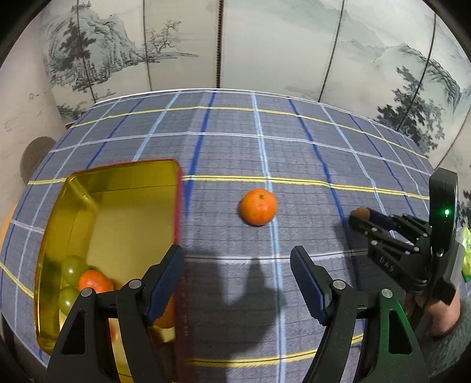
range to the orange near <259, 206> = 18.6 cm
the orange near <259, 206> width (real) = 3.8 cm
